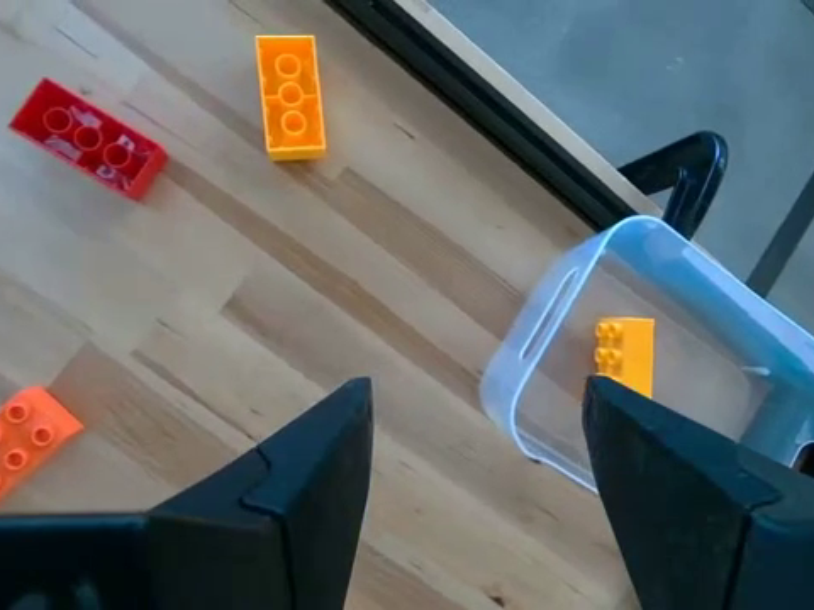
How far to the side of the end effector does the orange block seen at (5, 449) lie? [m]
Left: 0.219 metres.
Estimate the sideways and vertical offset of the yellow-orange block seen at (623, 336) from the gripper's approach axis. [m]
Right: 0.103 metres, down: 0.075 metres.
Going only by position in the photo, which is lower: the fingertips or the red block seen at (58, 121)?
The fingertips.
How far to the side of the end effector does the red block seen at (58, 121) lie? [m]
Left: 0.200 metres.
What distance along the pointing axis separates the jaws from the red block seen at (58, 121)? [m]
Around 0.195 metres.
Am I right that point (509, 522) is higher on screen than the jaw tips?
Nope.
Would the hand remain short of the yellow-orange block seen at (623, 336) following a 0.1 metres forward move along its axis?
Yep.
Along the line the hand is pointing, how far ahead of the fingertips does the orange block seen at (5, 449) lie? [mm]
Around 128 millimetres.
